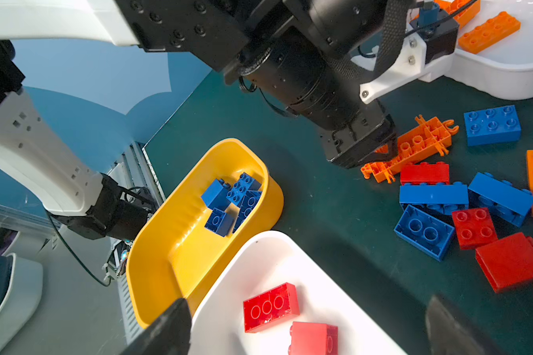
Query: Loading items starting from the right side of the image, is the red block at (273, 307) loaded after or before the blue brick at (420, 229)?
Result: after
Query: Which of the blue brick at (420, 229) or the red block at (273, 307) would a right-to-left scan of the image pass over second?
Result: the red block
